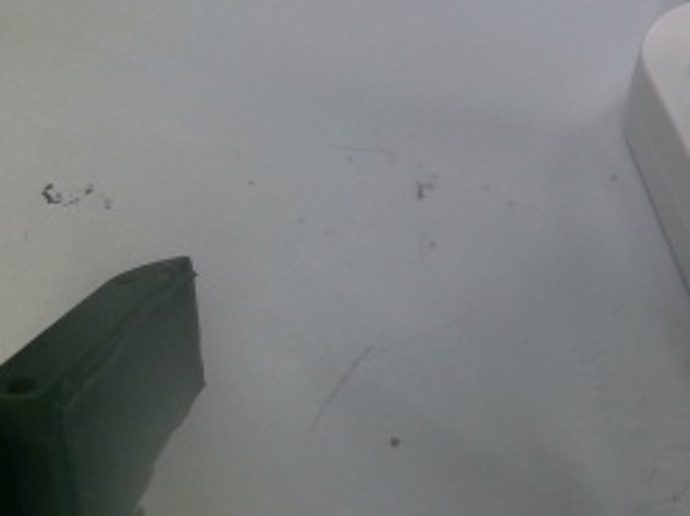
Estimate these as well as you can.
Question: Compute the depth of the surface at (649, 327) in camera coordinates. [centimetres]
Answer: ~15.2 cm

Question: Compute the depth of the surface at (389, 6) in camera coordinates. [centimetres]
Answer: ~29.1 cm

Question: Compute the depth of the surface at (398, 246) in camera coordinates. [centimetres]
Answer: ~18.4 cm

